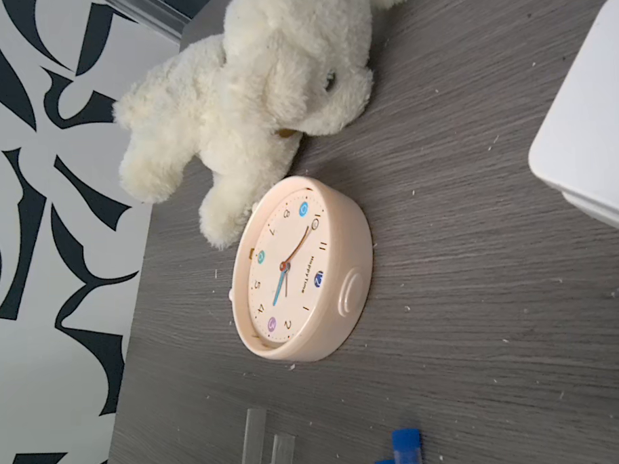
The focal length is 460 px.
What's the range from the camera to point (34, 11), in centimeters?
Approximately 71.8 centimeters.
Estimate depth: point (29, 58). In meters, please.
About 0.705 meters.
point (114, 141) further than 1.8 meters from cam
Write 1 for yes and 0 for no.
0
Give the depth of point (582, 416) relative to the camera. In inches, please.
Close to 6.8 inches.
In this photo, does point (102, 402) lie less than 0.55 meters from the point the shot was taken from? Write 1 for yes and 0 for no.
0
